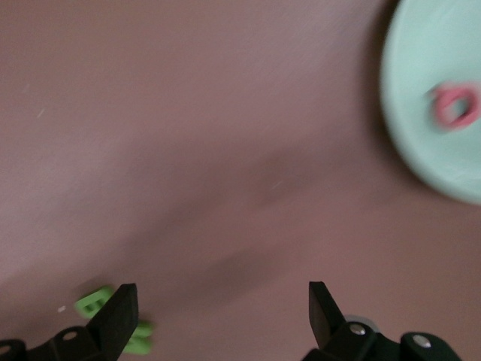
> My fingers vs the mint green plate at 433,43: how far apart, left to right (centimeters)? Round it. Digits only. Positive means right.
15
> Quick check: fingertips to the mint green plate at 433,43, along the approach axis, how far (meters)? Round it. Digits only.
0.06
